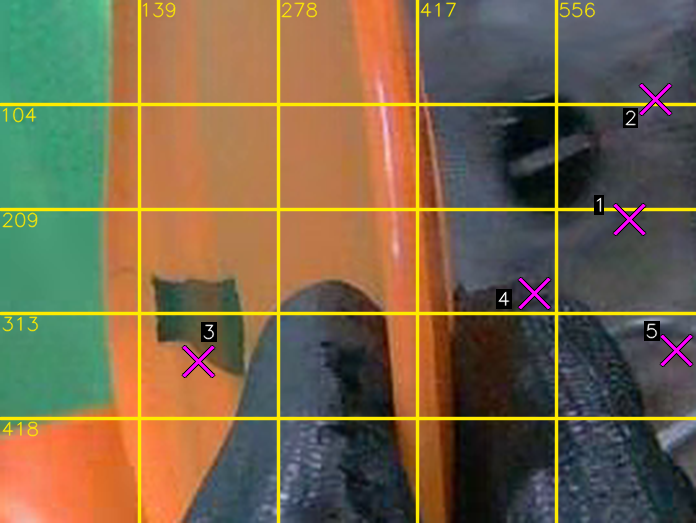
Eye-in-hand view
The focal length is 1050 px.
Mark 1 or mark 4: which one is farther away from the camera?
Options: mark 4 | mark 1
mark 1
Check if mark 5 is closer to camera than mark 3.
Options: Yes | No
No
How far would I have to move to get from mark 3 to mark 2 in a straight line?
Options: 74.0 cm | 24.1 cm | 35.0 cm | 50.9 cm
74.0 cm
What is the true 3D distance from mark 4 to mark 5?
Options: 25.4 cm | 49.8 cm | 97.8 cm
97.8 cm
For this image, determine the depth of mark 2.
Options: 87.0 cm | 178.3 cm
87.0 cm
